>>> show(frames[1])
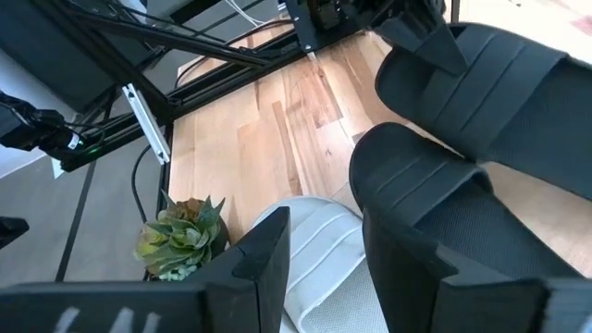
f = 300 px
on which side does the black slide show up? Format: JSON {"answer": "right"}
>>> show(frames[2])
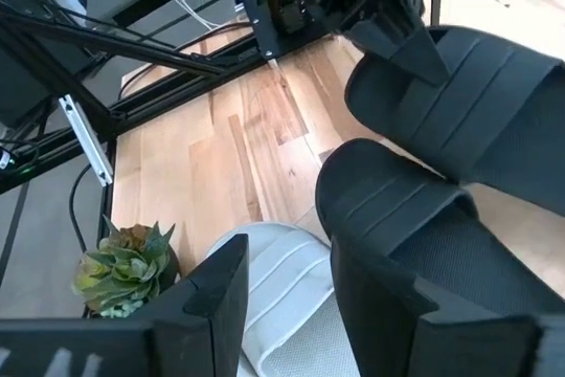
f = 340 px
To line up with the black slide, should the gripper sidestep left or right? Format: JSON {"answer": "right"}
